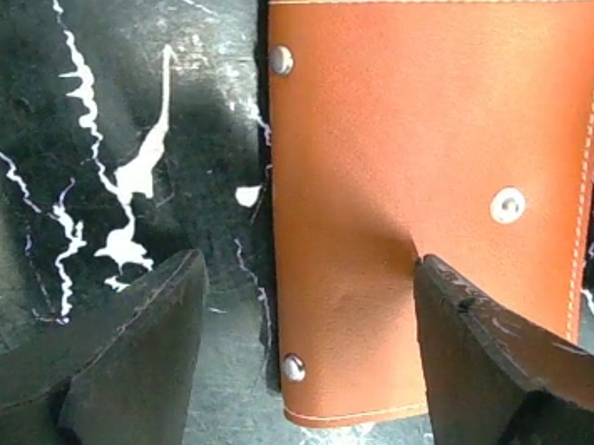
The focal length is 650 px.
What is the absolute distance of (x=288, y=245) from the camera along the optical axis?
15.1 cm

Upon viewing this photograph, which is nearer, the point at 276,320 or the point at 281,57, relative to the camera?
the point at 281,57

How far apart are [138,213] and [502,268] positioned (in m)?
0.09

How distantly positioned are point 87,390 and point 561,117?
0.400ft

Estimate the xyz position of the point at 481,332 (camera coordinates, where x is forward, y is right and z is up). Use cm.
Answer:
(9.7, 2.7, -1.6)

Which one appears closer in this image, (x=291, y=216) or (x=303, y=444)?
(x=291, y=216)

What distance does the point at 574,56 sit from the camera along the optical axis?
146 millimetres

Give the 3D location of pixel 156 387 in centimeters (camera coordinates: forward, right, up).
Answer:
(10.8, -2.3, -2.7)

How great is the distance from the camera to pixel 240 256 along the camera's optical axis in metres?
0.16

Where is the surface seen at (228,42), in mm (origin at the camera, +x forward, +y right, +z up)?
(145, -15, 40)

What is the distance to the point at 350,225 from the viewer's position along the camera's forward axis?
148 mm

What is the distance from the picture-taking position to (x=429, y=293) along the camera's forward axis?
0.13 metres

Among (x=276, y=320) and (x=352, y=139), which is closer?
(x=352, y=139)

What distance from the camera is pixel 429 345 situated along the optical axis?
134 millimetres

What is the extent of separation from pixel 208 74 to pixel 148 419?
76 millimetres

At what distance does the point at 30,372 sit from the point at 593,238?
6.68 inches

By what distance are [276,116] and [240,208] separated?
26mm

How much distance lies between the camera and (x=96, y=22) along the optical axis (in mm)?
135

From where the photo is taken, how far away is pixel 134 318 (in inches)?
4.00

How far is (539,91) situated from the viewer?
0.480 feet

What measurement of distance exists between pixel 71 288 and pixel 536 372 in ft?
0.34
